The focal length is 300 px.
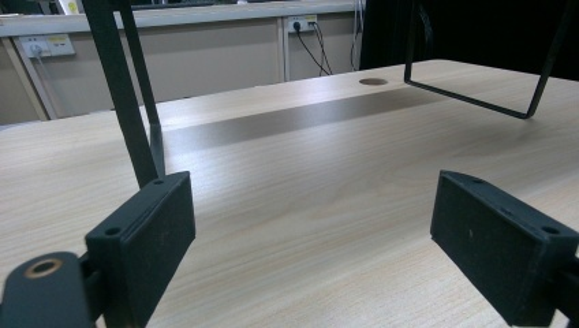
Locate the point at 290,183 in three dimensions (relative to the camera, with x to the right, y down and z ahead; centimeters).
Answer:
(0.2, 1.5, 21.6)

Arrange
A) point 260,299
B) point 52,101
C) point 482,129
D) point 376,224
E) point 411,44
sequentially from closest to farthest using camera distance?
point 260,299 → point 376,224 → point 482,129 → point 411,44 → point 52,101

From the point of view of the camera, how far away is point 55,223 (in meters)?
0.192

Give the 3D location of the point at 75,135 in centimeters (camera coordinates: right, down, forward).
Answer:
(-23.4, -3.1, 32.3)

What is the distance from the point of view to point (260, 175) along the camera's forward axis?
0.229 metres

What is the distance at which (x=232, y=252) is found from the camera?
158 mm

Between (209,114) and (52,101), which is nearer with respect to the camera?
(209,114)

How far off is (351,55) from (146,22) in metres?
0.996

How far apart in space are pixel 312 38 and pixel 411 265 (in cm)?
147.4

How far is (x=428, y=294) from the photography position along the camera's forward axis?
132 millimetres

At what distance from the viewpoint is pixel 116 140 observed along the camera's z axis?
0.310m

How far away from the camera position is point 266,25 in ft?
4.420

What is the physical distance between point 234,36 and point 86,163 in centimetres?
119.4

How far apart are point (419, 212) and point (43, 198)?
26.6 cm

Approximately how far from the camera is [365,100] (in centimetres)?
38.3

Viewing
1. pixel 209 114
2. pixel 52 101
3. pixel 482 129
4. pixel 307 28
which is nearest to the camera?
pixel 482 129

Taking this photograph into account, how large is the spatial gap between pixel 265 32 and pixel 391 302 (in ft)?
4.617

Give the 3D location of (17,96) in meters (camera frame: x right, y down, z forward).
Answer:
(-1.046, -0.261, 1.133)

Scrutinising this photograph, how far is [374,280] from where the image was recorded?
5.51 inches

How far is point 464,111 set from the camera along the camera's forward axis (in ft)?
1.100

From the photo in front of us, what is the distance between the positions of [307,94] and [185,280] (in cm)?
32.1

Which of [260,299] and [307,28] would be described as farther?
[307,28]

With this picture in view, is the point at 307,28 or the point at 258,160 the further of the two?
the point at 307,28
